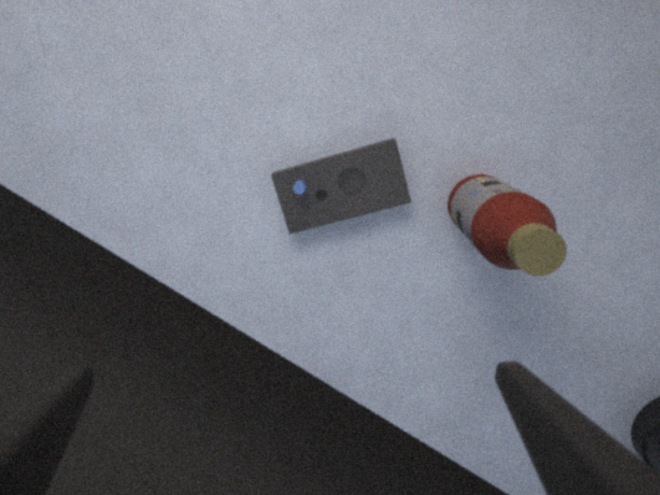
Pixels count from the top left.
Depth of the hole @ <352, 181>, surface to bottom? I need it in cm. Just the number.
0.5

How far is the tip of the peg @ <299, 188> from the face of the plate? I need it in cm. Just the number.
1.2

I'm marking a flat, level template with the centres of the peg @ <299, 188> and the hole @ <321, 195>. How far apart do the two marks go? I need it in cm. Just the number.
2.0

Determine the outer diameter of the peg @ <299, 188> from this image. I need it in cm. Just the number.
1.0

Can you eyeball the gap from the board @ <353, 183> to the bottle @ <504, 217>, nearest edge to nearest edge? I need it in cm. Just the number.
3.4

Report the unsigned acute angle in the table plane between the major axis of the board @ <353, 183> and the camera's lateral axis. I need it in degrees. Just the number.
16

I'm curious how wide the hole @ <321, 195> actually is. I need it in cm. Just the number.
1.1

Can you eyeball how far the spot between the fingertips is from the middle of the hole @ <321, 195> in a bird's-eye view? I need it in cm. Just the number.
2.7

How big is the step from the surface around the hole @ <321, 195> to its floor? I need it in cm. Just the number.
0.6

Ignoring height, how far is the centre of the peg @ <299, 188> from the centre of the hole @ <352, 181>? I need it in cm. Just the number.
4.6

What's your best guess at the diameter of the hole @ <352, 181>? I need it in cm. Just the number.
2.5

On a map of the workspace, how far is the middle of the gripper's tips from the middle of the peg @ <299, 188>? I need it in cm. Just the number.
3.6

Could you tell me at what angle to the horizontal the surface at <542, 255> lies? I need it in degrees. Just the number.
0

